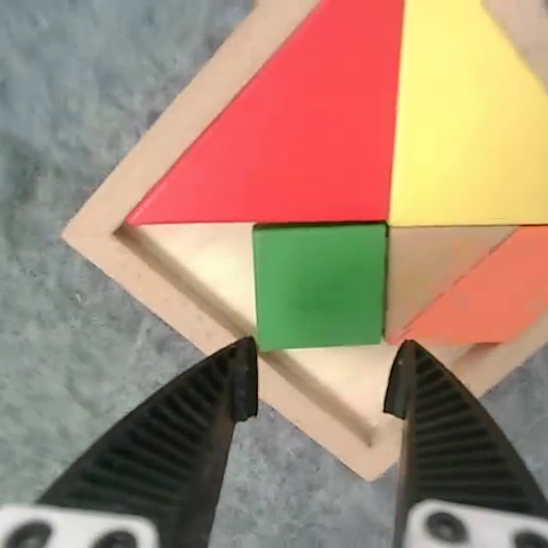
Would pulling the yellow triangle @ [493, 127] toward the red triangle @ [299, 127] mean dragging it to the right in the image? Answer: no
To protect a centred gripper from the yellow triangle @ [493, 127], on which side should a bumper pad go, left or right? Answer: right
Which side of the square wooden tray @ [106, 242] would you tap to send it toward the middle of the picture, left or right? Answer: left
